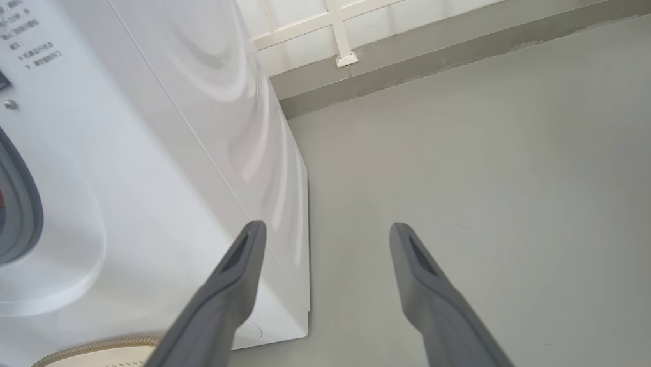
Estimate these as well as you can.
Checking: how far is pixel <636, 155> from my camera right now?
roughly 0.52 m
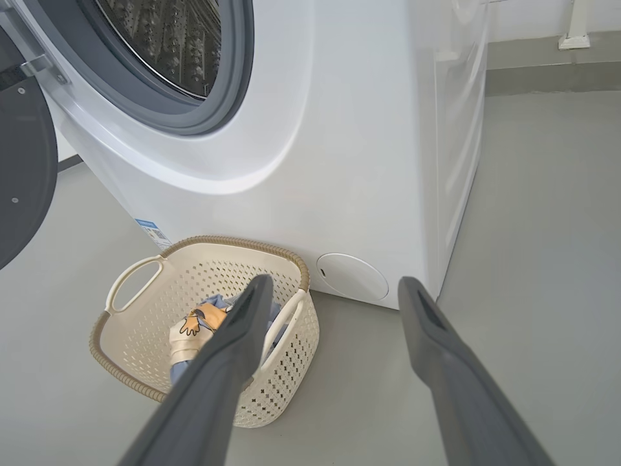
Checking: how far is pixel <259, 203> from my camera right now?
roughly 0.41 m
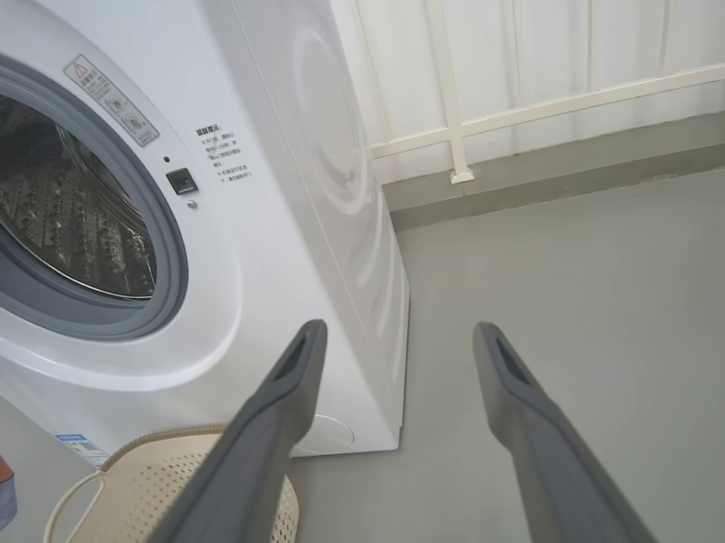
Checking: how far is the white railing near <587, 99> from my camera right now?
roughly 0.98 m
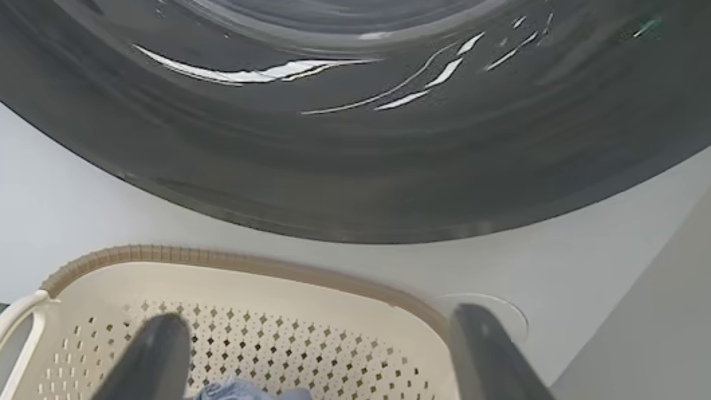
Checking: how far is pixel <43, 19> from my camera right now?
roughly 0.32 m
